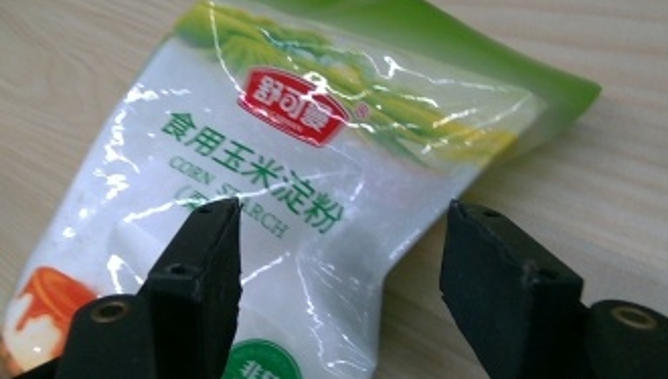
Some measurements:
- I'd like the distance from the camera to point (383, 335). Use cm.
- 14.5 cm
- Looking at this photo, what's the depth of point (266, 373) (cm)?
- 12.0 cm
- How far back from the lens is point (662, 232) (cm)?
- 13.9 cm
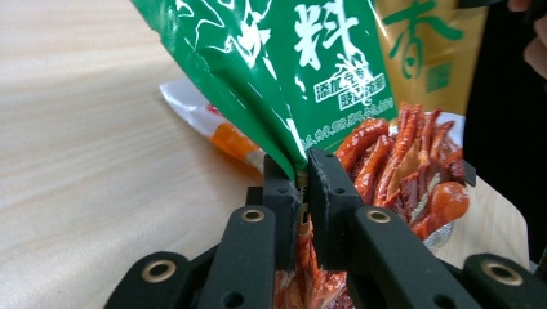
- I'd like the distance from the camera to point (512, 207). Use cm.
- 34.0 cm
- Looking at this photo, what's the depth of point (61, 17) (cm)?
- 23.3 cm
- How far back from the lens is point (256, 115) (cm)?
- 8.9 cm
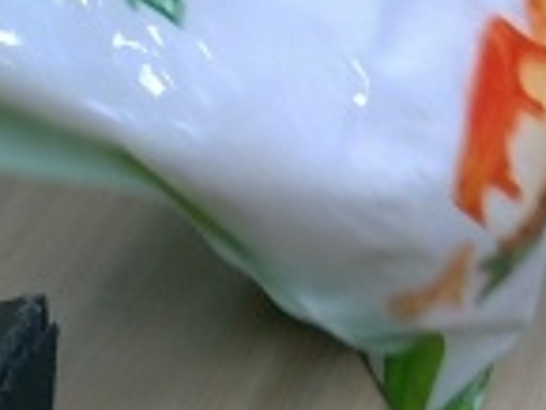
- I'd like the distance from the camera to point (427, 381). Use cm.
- 16.6 cm
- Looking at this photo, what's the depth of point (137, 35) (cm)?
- 11.2 cm
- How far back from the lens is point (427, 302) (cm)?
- 14.3 cm
